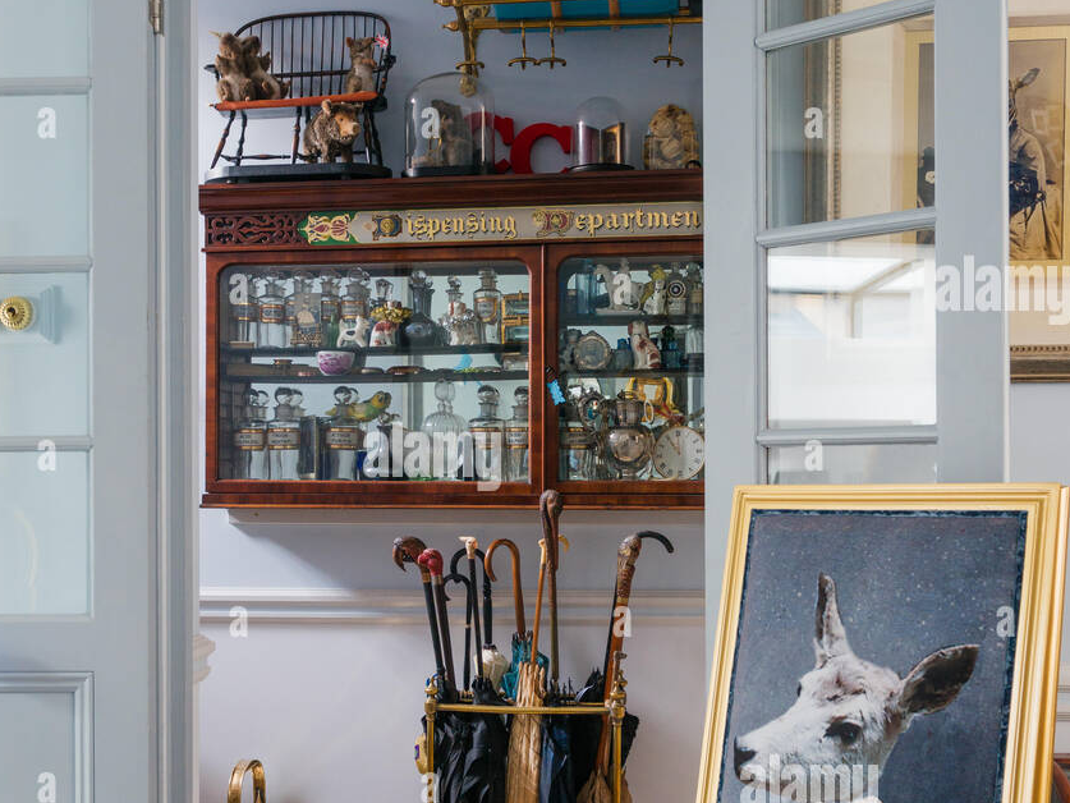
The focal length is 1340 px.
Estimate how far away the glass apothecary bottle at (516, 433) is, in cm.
361.7
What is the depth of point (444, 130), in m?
3.650
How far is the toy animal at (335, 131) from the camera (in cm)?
368.9
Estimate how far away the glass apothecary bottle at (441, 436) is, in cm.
367.2
